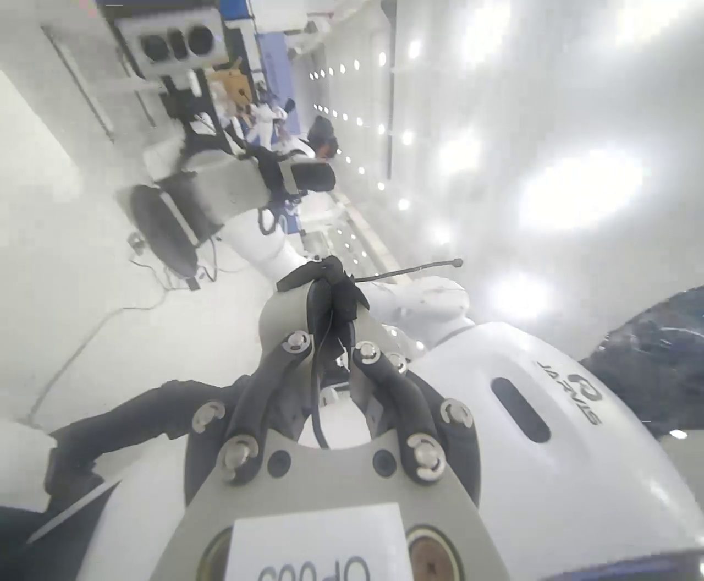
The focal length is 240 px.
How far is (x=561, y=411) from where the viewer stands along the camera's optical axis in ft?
0.815

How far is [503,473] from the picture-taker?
0.771 ft

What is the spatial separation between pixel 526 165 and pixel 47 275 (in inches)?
189.65

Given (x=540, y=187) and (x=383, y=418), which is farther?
(x=540, y=187)

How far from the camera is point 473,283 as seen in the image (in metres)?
4.638

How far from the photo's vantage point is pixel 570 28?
275.8 centimetres

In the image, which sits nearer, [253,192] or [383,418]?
[383,418]

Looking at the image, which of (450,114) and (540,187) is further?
(450,114)

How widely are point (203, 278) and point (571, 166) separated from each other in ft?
14.618

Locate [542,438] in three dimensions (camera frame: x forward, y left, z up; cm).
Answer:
(24.6, -20.5, -15.0)

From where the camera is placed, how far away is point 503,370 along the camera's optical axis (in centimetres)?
29.4

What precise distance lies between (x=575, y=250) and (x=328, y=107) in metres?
6.359

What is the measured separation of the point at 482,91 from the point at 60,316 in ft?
17.252

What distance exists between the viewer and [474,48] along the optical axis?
3.639m

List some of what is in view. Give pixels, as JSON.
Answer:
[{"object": "zip tie", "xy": [407, 270]}]

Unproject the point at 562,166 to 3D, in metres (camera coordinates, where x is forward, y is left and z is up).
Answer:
(3.093, -2.821, 1.539)

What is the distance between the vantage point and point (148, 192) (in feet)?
0.509

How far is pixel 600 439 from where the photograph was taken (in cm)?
23.1
